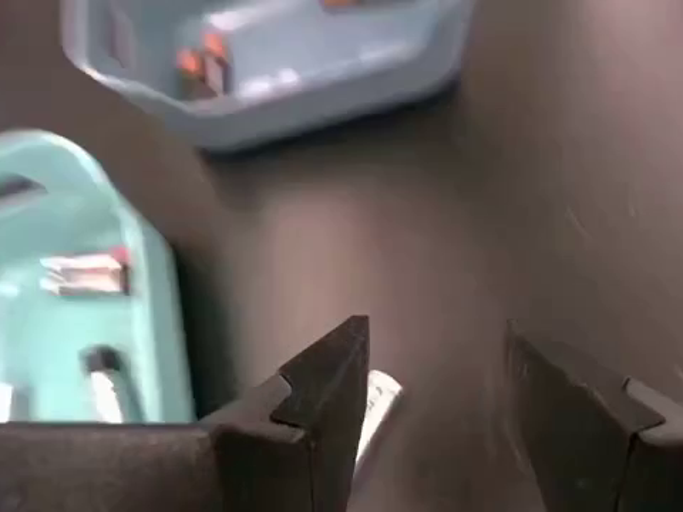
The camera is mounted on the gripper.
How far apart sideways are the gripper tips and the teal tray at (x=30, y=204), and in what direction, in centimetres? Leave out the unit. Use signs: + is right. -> -15.0
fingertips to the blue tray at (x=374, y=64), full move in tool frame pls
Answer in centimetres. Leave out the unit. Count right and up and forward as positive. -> (-1.9, 6.6, 10.0)
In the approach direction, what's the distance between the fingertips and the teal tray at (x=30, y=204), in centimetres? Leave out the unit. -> 7.4
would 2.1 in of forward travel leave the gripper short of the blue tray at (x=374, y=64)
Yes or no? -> Yes.
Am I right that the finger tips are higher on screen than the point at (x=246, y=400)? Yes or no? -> Yes.
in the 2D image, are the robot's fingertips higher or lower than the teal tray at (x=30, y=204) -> Lower.
